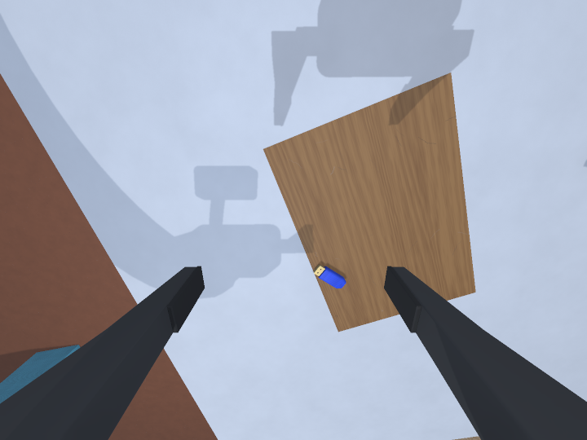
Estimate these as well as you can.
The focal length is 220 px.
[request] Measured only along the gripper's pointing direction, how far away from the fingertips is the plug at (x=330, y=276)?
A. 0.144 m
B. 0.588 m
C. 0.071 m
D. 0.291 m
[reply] A. 0.144 m
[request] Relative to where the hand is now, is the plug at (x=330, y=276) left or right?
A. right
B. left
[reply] A. right
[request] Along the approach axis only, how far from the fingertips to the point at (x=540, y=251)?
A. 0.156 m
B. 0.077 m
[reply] A. 0.156 m
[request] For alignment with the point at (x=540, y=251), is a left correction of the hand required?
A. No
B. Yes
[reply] A. No
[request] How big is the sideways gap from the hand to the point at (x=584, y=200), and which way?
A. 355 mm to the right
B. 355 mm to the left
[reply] A. 355 mm to the right
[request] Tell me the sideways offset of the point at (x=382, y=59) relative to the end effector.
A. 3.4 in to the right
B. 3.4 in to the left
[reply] A. 3.4 in to the right
